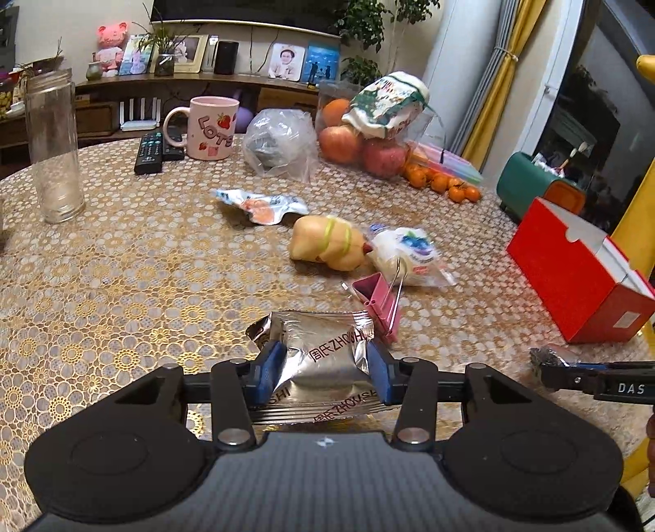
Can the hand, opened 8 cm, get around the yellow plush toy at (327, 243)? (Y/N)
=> Y
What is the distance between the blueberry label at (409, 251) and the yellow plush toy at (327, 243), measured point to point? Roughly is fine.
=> 8 cm
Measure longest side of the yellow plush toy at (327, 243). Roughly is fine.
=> 7 cm
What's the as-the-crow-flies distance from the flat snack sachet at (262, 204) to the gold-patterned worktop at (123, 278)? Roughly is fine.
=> 18 cm
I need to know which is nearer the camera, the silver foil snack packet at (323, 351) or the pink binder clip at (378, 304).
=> The silver foil snack packet
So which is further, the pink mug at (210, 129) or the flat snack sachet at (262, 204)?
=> The pink mug
